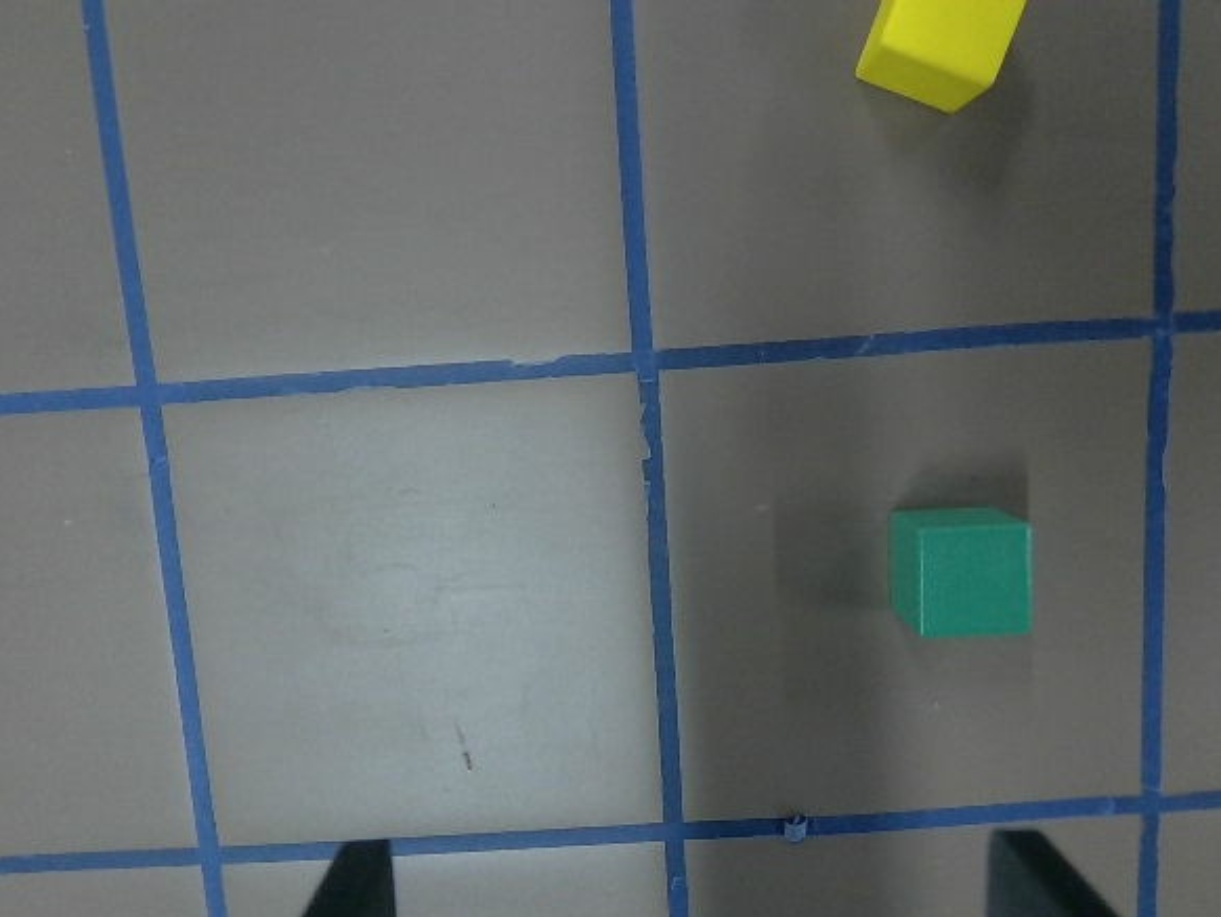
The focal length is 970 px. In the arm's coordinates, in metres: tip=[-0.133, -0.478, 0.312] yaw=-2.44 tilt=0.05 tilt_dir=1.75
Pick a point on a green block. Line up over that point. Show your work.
Green block: pixel (959, 557)
Where the gripper would land: (649, 528)
Offset right in the image ≈ 0.135 m
Offset up in the image ≈ -0.006 m
Image right, in the arm's axes = (cos(yaw), sin(yaw)) = (cos(-2.44), sin(-2.44)) = (-0.764, -0.645)
Image up, in the arm's axes = (-sin(yaw), cos(yaw)) = (0.645, -0.764)
Move = offset right × image right + offset up × image up = 0.135 × (-0.764, -0.645) + (-0.006) × (0.645, -0.764) = (-0.107, -0.082) m
Goal = tip + move = (-0.133, -0.478) + (-0.107, -0.082) = (-0.240, -0.560) m
Length of the move = √((-0.107)² + (-0.082)²) = 0.135 m
Lined up to begin with (within 0.02 m)? 0.135 ≥ 0.02, so no
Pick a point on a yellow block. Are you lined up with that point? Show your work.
Yellow block: pixel (934, 51)
Where the gripper would land: (649, 528)
Offset right in the image ≈ 0.115 m
Offset up in the image ≈ 0.203 m
Image right, in the arm's axes = (cos(yaw), sin(yaw)) = (cos(-2.44), sin(-2.44)) = (-0.764, -0.645)
Image up, in the arm's axes = (-sin(yaw), cos(yaw)) = (0.645, -0.764)
Move = offset right × image right + offset up × image up = 0.115 × (-0.764, -0.645) + 0.203 × (0.645, -0.764) = (0.043, -0.229) m
Goal = tip + move = (-0.133, -0.478) + (0.043, -0.229) = (-0.090, -0.707) m
Length of the move = √(0.043² + (-0.229)²) = 0.233 m
Lined up (within 0.02 m)? 0.233 ≥ 0.02, so no
